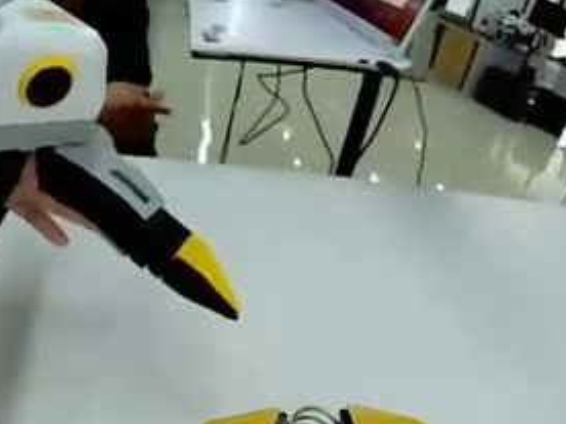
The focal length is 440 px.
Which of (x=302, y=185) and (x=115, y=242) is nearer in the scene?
(x=115, y=242)

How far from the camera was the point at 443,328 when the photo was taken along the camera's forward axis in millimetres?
344

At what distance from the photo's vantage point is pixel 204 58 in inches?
17.36

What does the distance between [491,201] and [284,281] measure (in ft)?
1.28

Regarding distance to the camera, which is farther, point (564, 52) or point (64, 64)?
point (564, 52)

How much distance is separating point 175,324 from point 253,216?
0.16 m

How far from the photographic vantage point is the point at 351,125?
2.558 feet

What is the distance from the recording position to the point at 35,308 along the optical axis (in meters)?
0.28

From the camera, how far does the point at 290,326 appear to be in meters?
0.32

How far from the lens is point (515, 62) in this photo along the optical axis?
4.40m

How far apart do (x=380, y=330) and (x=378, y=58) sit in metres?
0.32

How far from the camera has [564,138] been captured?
4.40 m

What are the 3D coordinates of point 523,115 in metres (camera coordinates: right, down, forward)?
(2.875, -1.177, 4.554)

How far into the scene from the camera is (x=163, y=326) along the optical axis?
293 mm

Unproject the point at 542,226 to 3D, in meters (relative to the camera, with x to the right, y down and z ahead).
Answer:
(0.380, 0.019, 0.557)

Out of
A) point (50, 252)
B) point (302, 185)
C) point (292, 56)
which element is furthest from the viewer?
point (302, 185)

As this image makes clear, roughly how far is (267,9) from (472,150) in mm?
3075

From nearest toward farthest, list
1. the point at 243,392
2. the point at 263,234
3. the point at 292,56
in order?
the point at 243,392
the point at 263,234
the point at 292,56

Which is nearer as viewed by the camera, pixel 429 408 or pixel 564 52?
pixel 429 408

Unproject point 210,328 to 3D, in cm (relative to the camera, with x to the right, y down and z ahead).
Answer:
(-5.2, 8.3, 30.1)

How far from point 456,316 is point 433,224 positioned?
158 mm

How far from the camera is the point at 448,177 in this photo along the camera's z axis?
2.67 meters

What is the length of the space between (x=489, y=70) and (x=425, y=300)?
16.834 ft
